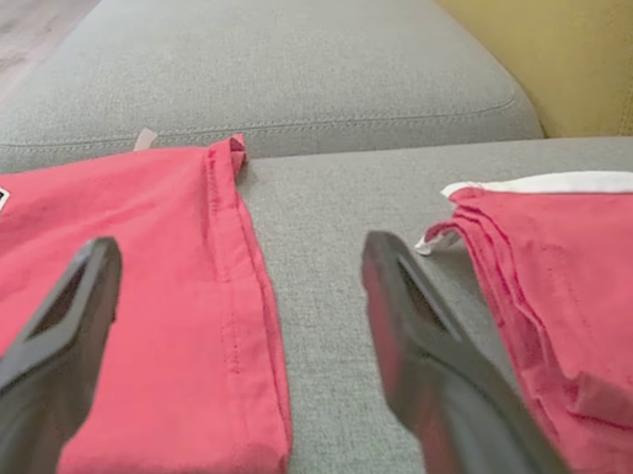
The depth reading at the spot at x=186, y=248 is 29 centimetres.
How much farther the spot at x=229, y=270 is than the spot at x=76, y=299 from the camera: 19 centimetres.
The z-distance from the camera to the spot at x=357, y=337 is 25 centimetres.
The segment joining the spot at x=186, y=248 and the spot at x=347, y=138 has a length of 31 centimetres.
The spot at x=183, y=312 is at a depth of 25 centimetres.
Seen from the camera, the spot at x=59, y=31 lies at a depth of 216 centimetres.
